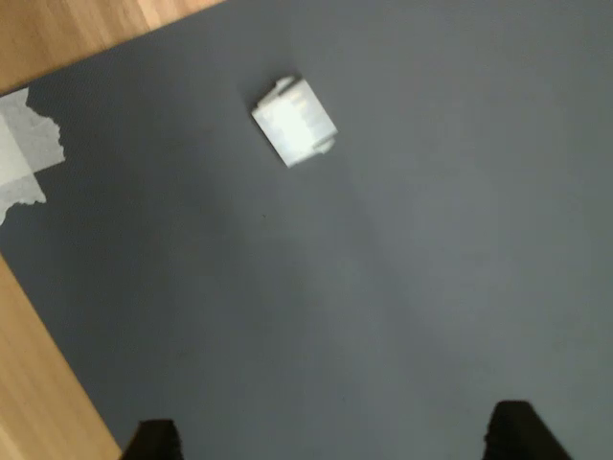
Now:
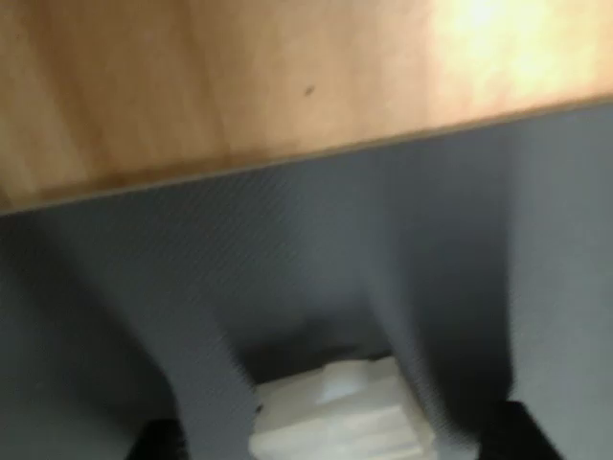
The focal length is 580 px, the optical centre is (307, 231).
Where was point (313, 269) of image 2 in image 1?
[263, 46]
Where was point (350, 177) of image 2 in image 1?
out of view
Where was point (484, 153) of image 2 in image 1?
out of view
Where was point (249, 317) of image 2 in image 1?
[242, 77]
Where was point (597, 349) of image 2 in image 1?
[391, 73]
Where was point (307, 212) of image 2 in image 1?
[256, 17]
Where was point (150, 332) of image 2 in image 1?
[202, 91]
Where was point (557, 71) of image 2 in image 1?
out of view
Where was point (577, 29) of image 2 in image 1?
out of view
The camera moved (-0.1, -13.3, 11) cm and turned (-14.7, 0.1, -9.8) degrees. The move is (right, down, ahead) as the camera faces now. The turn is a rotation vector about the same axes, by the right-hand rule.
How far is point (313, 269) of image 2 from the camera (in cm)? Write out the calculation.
Same point in image 1: (263, 46)
Lens distortion: small
With the camera's turn undone = (263, 46) rotated by (14.7, -0.1, 9.8) degrees = (306, -142)
Shift in y = -142 - 269 = -411 px
Pixels from centre = -142 - 231 = -373 px
Depth = (focal length * move down - pixels from centre * move ahead) / shift = (580 * (-13.3) - (-373) * 11) / (-411) = (-7714 - (-4103)) / (-411) = -3611 / (-411) = 8.8 cm
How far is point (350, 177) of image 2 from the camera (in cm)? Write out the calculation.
Same point in image 1: out of view, so can't triangulate
Estimated depth: about 8.0 cm
